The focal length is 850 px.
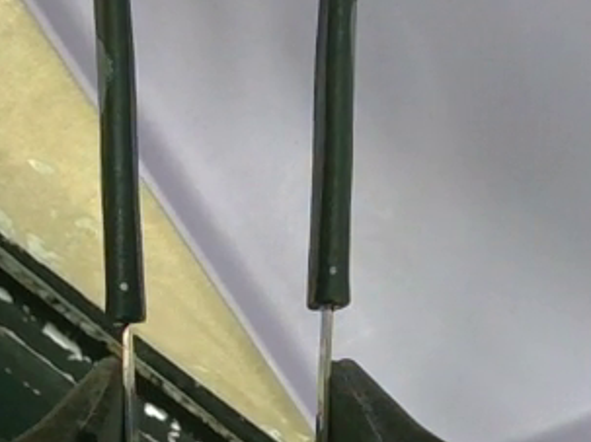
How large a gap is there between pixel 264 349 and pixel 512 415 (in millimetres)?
78

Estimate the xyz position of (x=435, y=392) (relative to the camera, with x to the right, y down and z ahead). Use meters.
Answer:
(0.041, 0.050, 0.248)

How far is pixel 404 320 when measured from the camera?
0.239 m

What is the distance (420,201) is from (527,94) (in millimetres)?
37

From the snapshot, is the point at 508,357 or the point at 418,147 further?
the point at 508,357

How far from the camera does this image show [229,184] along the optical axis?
224 millimetres

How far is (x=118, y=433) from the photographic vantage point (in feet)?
0.379

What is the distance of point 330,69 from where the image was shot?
14.5cm

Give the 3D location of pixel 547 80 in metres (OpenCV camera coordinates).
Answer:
(0.061, -0.034, 0.214)

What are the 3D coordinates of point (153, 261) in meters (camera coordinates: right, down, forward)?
(-0.040, 0.012, 0.235)

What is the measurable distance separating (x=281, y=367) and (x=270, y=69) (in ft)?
0.268

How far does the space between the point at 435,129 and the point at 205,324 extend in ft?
0.276

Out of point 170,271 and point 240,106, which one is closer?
point 240,106

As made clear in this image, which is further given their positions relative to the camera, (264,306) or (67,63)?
(264,306)

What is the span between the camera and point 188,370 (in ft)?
0.816

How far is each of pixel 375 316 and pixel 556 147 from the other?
0.214ft

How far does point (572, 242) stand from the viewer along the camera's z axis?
0.230m

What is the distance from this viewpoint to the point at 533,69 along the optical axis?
0.698ft

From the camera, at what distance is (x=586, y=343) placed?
0.242 metres

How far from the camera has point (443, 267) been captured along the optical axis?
0.233 m
